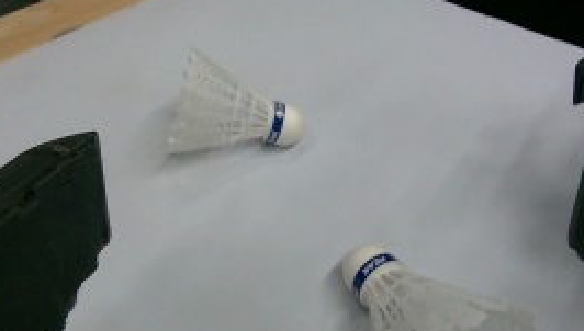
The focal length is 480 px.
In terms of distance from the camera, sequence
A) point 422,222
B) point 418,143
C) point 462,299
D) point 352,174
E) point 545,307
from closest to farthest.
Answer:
point 462,299
point 545,307
point 422,222
point 352,174
point 418,143

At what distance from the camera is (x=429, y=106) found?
0.34 meters

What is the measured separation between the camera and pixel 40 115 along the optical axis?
0.995 ft

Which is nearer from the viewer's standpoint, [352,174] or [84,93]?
[352,174]

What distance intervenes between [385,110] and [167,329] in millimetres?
202

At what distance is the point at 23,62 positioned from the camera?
0.34 meters

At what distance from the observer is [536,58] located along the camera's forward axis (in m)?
0.39

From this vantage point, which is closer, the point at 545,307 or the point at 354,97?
the point at 545,307

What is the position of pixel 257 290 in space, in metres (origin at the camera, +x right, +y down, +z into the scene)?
(-0.016, 0.059, 0.230)

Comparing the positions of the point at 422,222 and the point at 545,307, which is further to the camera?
the point at 422,222

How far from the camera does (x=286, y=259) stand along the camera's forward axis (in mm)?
243

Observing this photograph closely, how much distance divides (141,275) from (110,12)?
303 mm

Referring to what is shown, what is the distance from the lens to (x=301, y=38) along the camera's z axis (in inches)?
15.35

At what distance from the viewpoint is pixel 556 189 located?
291mm

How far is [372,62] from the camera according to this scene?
1.219 ft

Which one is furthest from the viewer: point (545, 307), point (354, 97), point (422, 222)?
point (354, 97)

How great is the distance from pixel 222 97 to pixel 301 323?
0.12 m

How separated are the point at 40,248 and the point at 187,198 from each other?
0.646 ft

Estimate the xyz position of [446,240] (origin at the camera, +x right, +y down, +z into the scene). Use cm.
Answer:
(8.3, 4.0, 25.8)

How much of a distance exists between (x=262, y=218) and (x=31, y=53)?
22.9 centimetres

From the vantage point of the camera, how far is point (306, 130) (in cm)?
31.1

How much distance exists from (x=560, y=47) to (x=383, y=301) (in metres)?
0.33

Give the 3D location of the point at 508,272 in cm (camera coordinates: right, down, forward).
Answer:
(11.1, 5.5, 24.8)
